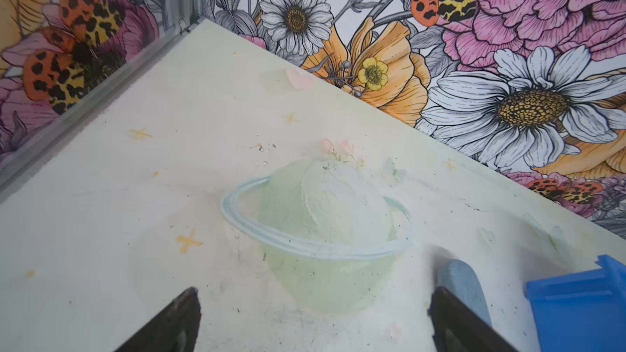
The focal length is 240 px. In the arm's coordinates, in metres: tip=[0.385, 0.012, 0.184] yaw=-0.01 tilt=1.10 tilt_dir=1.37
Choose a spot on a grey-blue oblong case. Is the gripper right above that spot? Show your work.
Grey-blue oblong case: pixel (462, 285)
Where the gripper would land: (252, 328)
Offset right in the picture: about 0.253 m
Offset up in the picture: about 0.043 m
Picture right, in the arm's axes = (cos(yaw), sin(yaw)) = (cos(-0.01), sin(-0.01)) = (1.000, -0.010)
Picture up, in the arm's axes = (-sin(yaw), cos(yaw)) = (0.010, 1.000)
Move = offset right * picture right + offset up * picture up = 0.253 * (1.000, -0.010) + 0.043 * (0.010, 1.000) = (0.253, 0.040) m
Target = tip + move = (0.385, 0.012) + (0.253, 0.040) = (0.638, 0.052) m
Distance to move = sqrt(0.253^2 + 0.040^2) = 0.256 m
Lined up (within 0.02 m)? 0.256 >= 0.02, so no
